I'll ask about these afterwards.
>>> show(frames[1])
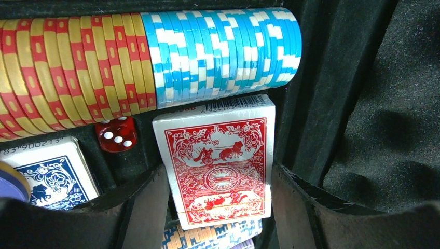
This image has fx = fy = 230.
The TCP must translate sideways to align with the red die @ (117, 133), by 5.1 cm left.
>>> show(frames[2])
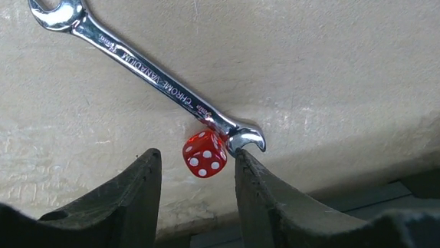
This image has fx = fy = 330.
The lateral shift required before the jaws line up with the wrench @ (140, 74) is 2.8 cm left.
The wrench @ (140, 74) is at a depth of 16.4 cm.
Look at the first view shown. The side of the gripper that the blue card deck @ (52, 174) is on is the left.
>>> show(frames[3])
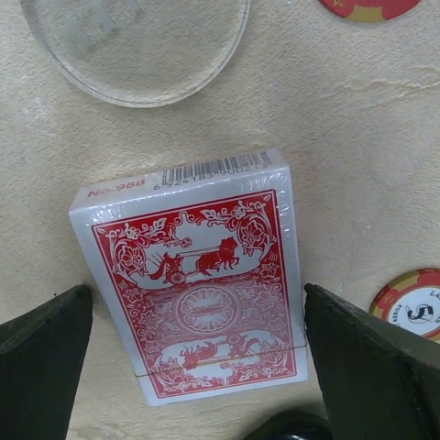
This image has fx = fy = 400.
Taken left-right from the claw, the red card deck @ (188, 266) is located 0.3 cm left.
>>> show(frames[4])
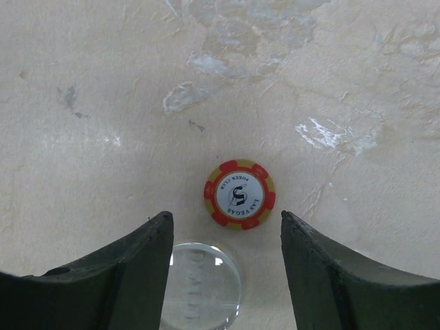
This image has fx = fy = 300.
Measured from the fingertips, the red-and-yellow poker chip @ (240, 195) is 2.4 cm away.
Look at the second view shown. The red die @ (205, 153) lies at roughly 16.6 cm from the camera.
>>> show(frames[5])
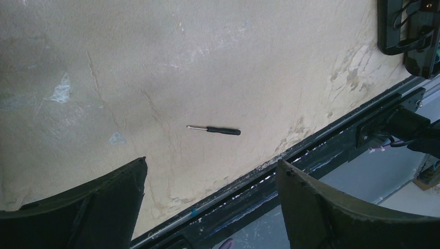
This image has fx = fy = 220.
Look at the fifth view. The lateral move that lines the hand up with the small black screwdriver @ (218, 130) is 0.1 cm right.
